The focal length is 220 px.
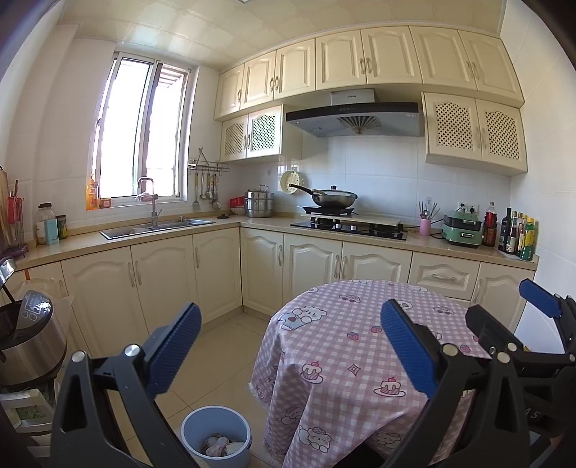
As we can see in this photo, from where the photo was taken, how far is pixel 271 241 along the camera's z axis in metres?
1.526

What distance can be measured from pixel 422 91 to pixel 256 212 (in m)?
1.666

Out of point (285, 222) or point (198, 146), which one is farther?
point (198, 146)

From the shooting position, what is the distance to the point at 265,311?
5.508 ft

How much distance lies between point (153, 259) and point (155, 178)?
97.8 centimetres

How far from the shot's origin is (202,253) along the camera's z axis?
139.7 cm

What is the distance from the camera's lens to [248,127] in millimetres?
1818

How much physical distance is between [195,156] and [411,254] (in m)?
1.907

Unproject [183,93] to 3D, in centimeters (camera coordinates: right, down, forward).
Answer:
(-104.8, -144.4, 163.8)

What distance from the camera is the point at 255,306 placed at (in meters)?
1.731

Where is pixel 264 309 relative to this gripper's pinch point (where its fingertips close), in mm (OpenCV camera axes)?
(-199, 510, 1548)

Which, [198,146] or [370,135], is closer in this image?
[370,135]

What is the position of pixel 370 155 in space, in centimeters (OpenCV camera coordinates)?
(64.0, -67.4, 159.5)

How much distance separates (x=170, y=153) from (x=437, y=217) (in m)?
2.336

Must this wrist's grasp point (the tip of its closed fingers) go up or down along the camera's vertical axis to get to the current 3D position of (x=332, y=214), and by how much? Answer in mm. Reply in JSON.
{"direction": "up", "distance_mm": 205}

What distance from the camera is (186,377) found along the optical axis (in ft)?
3.305

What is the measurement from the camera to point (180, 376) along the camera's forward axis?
0.997 meters

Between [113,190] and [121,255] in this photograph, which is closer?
[121,255]

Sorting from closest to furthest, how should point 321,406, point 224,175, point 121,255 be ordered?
point 321,406 < point 121,255 < point 224,175

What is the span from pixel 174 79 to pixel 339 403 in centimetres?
254.3

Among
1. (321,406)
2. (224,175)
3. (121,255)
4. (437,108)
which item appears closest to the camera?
(321,406)

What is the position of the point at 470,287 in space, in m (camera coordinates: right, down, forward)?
(0.956, 0.247, 0.869)

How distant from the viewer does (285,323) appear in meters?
0.502

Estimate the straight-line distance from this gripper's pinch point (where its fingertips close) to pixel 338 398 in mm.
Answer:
286

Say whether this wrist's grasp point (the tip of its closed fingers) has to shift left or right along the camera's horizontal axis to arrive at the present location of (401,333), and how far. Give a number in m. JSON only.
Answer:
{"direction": "right", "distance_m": 0.053}

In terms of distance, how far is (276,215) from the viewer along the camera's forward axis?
2130 millimetres

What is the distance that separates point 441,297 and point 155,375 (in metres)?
0.783
